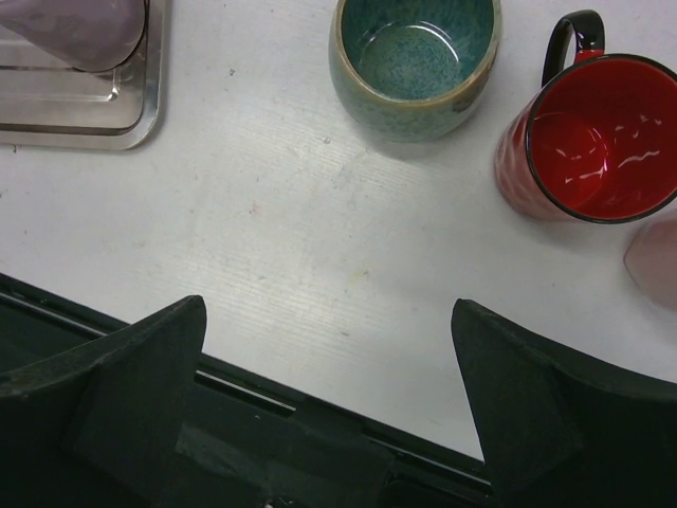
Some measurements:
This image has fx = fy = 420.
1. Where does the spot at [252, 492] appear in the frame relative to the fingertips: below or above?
Below
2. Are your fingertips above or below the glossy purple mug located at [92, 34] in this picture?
Below
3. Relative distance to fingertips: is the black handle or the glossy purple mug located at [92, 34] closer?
The black handle
